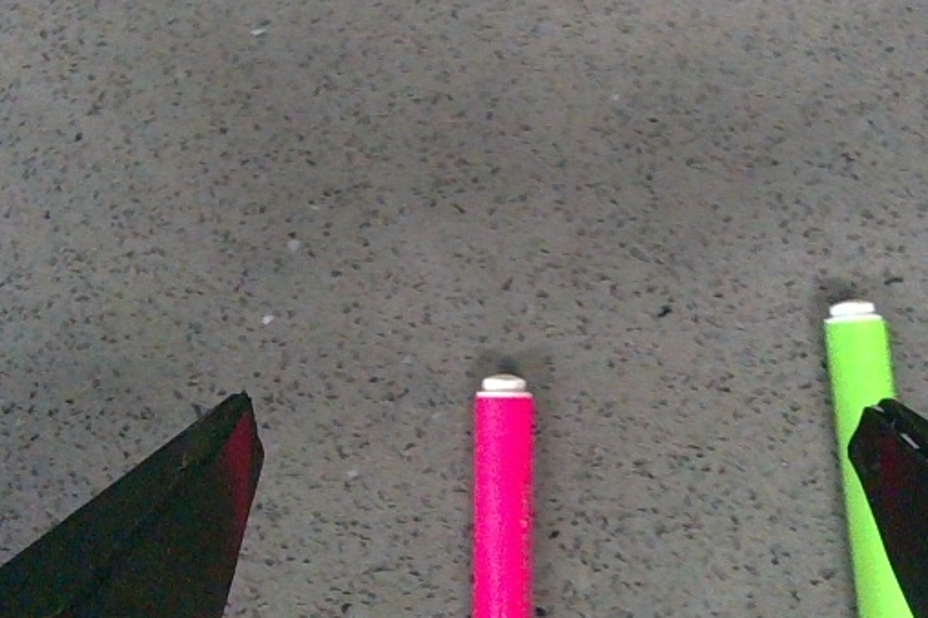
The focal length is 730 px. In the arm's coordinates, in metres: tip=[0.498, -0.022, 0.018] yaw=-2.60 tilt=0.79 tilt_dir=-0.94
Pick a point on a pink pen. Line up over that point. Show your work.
Pink pen: pixel (502, 529)
Going straight down, the gripper lands at: (543, 434)
Offset right in the picture ≈ -0.011 m
Offset up in the picture ≈ -0.025 m
Picture right, in the arm's axes = (cos(yaw), sin(yaw)) = (cos(-2.60), sin(-2.60)) = (-0.857, -0.516)
Picture up, in the arm's axes = (-sin(yaw), cos(yaw)) = (0.516, -0.857)
Move = offset right × picture right + offset up × picture up = -0.011 × (-0.857, -0.516) + (-0.025) × (0.516, -0.857) = (-0.003, 0.027) m
Target = tip + move = (0.498, -0.022) + (-0.003, 0.027) = (0.495, 0.005) m
Length of the move = √((-0.003)² + 0.027²) = 0.027 m
Lined up to begin with (within 0.02 m)? 0.027 ≥ 0.02, so no
